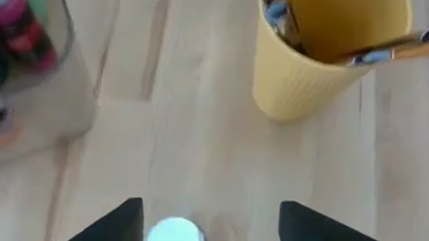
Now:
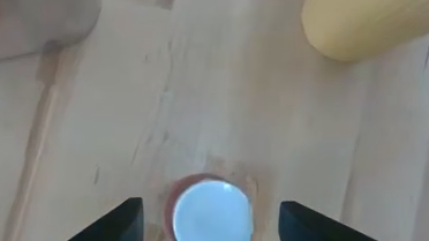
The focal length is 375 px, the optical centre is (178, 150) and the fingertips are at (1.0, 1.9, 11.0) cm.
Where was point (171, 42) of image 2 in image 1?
[153, 126]
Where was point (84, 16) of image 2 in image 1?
[84, 117]
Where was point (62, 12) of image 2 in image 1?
[68, 116]
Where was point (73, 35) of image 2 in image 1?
[76, 131]
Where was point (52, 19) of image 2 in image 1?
[61, 122]
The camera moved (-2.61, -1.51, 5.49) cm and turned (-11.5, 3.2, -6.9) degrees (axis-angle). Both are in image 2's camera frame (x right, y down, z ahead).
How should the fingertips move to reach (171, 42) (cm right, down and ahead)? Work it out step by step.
Match in image 1: (153, 126)
Lens distortion: small
With the camera's turn undone = (153, 126) rotated by (11.5, -3.2, 6.9) degrees = (138, 44)
Disparity in x = 138 - 171 = -33 px
Pixels from centre = 138 - 178 = -40 px
Depth = (focal length * move right - pixels from centre * move ahead) / disparity = (375 * (-2.61) - (-40) * 5.49) / (-33) = (-978.75 - (-219.6)) / (-33) = -759.15 / (-33) = 23.0 cm
Right of the camera = (x - centre x) * depth / focal length = (171 - 178) * 23.0 / 375 = -0.4 cm
Down from the camera = (y - centre y) * depth / focal length = (42 - 150) * 23.0 / 375 = -6.6 cm
From the fingertips = (right, down, depth) - fingertips = (-0.4, -6.6, 23.0) - (1.0, 1.9, 11.0) = (-1.4, -8.5, 12.0) cm
Would closing now pinch that exact spot? no
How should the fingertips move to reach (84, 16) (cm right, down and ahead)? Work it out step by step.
Match in image 1: (84, 117)
Lens distortion: small
With the camera's turn undone = (84, 117) rotated by (11.5, -3.2, 6.9) degrees = (67, 24)
Disparity in x = 67 - 84 = -17 px
Pixels from centre = 67 - 178 = -111 px
Depth = (focal length * move right - pixels from centre * move ahead) / disparity = (375 * (-2.61) - (-111) * 5.49) / (-17) = (-978.75 - (-609.39)) / (-17) = -369.36 / (-17) = 21.7 cm
Right of the camera = (x - centre x) * depth / focal length = (84 - 178) * 21.7 / 375 = -5.4 cm
Down from the camera = (y - centre y) * depth / focal length = (16 - 150) * 21.7 / 375 = -7.8 cm
From the fingertips = (right, down, depth) - fingertips = (-5.4, -7.8, 21.7) - (1.0, 1.9, 11.0) = (-6.4, -9.7, 10.7) cm
Would closing now pinch that exact spot? no
